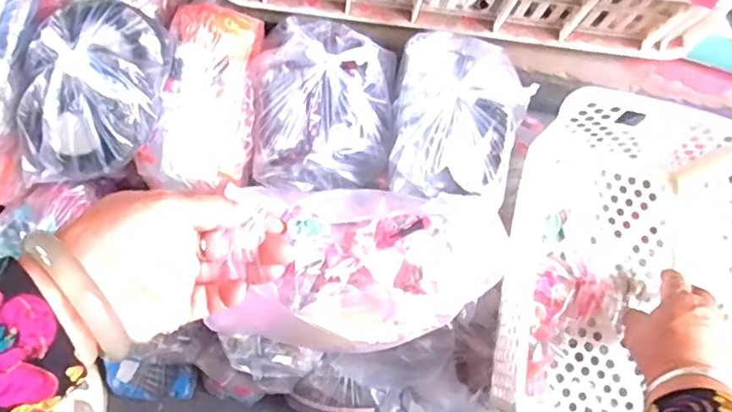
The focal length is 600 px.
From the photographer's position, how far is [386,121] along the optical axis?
56.7 centimetres

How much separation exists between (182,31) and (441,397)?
17.30 inches

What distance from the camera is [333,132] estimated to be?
1.737 feet

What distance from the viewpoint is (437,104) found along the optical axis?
1.755ft

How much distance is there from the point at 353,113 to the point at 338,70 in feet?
0.135

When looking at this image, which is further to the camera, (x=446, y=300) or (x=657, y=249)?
(x=657, y=249)

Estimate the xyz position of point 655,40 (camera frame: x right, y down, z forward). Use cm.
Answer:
(27.9, -16.0, 60.1)

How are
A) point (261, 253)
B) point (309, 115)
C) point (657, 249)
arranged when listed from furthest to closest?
point (657, 249), point (309, 115), point (261, 253)

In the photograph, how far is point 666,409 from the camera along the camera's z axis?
40.2 cm

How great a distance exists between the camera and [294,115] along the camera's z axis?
54.1cm

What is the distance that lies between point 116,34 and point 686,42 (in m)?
0.543

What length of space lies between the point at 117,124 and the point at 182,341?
22.5 centimetres

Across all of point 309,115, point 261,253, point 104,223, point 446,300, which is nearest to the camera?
point 104,223

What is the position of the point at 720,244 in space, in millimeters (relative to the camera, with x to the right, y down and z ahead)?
(370, 40, 652)

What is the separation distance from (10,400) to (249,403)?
445 mm

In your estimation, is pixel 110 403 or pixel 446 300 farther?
pixel 110 403

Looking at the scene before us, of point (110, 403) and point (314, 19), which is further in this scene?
point (110, 403)

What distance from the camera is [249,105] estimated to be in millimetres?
555

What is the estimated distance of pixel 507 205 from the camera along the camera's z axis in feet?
1.909

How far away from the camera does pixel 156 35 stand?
0.522 metres

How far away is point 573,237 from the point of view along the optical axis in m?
0.583

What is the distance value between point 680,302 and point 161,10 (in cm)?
52.5

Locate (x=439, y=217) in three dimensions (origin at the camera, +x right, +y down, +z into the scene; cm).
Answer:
(6.0, 1.0, 49.5)
